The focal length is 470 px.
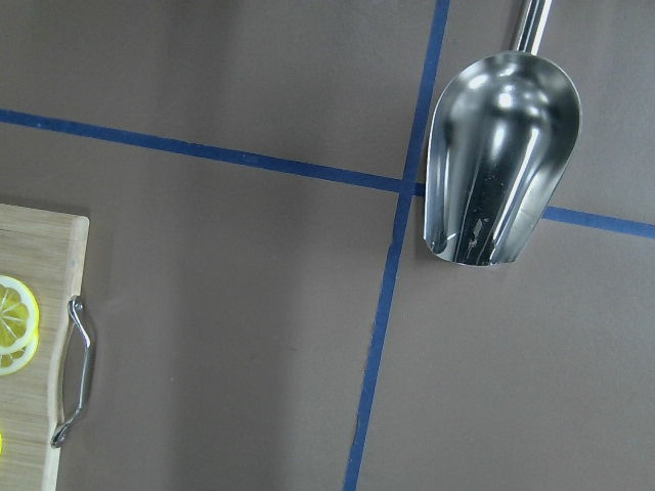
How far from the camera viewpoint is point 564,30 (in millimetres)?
345

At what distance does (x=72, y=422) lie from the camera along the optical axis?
0.372 meters

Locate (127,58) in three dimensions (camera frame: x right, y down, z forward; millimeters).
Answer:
(-153, -141, 360)

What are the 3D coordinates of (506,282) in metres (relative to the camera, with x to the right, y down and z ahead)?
(0.133, 0.029, 0.356)

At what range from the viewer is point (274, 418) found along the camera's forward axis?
1.206ft

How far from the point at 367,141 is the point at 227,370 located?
0.677 ft

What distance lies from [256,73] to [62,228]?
0.608ft

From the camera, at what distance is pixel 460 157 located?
329 mm

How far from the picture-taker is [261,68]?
1.168 ft

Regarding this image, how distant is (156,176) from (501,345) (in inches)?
11.54

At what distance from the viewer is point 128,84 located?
360mm

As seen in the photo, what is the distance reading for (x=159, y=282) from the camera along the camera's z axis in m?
0.366

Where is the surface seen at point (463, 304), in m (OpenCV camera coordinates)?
(0.102, 0.046, 0.358)

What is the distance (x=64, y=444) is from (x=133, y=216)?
19.0cm

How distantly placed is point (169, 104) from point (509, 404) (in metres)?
0.345

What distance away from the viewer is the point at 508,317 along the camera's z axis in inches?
14.06

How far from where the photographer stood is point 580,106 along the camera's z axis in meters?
0.346

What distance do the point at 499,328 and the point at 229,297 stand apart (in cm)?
20.7
